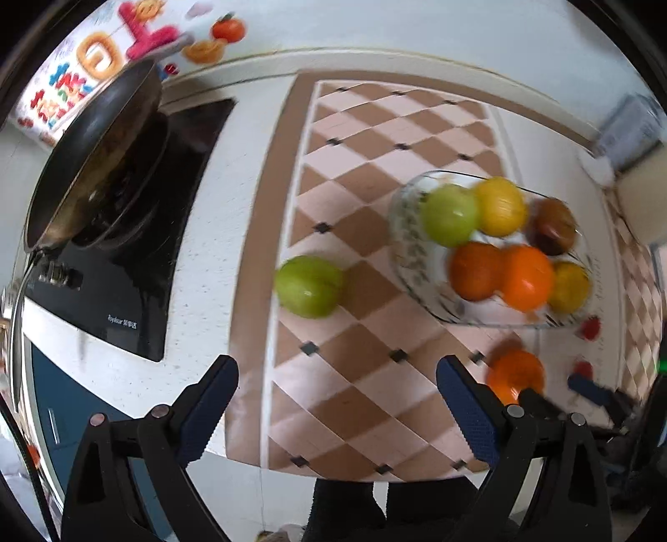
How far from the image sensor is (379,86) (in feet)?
0.991

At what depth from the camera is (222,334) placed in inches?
9.52

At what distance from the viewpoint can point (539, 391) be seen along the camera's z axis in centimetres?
16.4

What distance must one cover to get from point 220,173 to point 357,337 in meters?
0.261

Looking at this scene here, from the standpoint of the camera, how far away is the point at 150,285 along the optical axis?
0.833 feet

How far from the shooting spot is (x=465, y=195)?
7.27 inches

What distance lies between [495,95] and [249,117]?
420mm

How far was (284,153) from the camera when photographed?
28.1 cm

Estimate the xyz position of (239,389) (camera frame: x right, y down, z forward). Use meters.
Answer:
(-0.098, 0.106, 0.229)

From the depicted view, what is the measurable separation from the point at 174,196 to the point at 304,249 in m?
0.199

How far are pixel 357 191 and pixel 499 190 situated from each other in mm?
149

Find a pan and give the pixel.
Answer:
(92,163)

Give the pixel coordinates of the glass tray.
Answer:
[411,246]

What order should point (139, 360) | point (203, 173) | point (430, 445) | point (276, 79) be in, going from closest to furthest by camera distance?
point (430, 445) → point (139, 360) → point (203, 173) → point (276, 79)

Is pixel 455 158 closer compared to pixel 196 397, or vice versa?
pixel 196 397

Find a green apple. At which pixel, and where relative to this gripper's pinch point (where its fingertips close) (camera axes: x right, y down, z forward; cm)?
[309,287], offset (-2.0, -3.2, 6.5)

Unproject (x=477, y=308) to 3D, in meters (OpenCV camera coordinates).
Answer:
(0.136, 0.024, 0.217)

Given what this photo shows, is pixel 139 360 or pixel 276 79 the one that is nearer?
pixel 139 360

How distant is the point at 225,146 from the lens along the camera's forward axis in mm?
293

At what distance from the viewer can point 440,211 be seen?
0.193m
